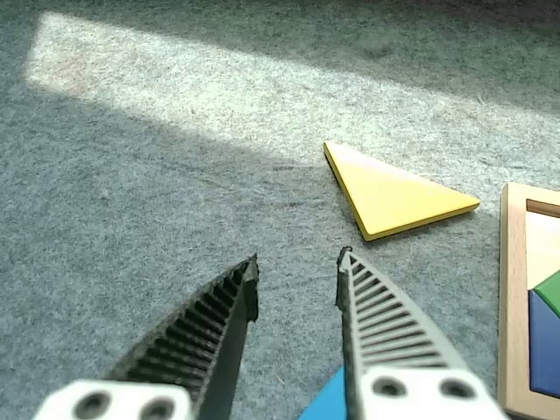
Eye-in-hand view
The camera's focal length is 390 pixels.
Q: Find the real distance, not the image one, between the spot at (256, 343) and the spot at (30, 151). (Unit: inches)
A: 7.4
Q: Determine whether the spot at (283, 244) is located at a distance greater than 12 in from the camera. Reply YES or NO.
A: NO.
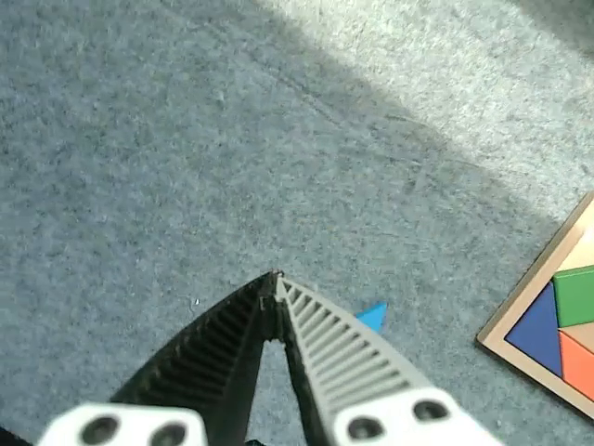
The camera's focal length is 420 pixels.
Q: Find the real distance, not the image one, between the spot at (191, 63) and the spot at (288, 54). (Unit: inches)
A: 2.3
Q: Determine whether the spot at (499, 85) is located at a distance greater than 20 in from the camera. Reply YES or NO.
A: NO.
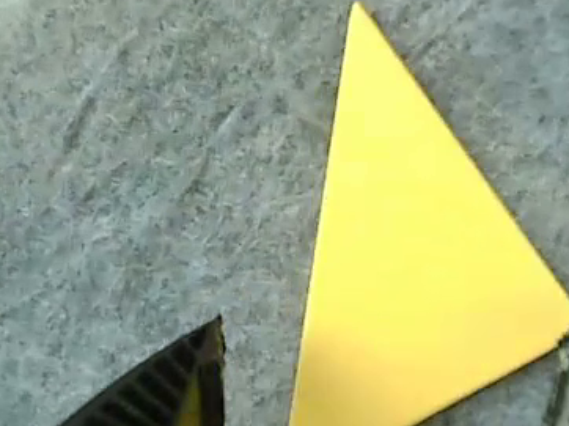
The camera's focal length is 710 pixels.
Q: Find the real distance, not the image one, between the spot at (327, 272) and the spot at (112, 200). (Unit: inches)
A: 1.8
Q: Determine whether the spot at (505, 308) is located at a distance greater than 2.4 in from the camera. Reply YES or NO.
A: YES.
